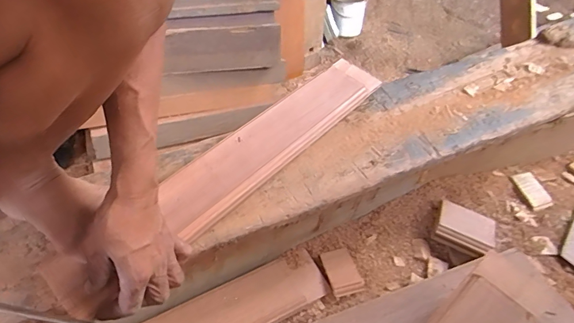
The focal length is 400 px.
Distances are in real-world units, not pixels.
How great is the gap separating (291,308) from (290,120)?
0.299 metres

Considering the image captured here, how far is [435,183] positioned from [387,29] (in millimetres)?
1694

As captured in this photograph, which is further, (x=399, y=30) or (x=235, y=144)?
(x=399, y=30)

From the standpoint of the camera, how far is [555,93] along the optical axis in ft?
2.567

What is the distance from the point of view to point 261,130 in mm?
591

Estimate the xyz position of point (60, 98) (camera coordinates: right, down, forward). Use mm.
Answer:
(-158, -44, 260)

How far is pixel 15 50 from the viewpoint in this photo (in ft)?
0.700

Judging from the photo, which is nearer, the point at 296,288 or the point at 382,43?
the point at 296,288

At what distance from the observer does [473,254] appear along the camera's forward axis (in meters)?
0.706

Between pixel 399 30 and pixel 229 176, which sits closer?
pixel 229 176

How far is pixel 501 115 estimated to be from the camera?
0.730 metres

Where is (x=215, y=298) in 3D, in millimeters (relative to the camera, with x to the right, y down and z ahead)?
(-116, 218, 631)

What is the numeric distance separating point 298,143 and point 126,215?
28.5cm

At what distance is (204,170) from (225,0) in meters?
0.831

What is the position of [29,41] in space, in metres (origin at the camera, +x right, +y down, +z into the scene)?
(-0.148, -0.069, 0.210)

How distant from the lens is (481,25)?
7.723ft

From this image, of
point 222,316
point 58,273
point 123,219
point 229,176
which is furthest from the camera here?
point 222,316

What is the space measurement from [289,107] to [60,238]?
371mm

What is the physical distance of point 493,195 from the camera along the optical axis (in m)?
0.820

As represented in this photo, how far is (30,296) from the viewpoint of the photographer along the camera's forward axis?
0.439m

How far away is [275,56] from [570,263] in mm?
907

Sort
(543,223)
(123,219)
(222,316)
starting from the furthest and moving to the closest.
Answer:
(543,223)
(222,316)
(123,219)

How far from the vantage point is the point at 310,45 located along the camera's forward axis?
1.814 meters
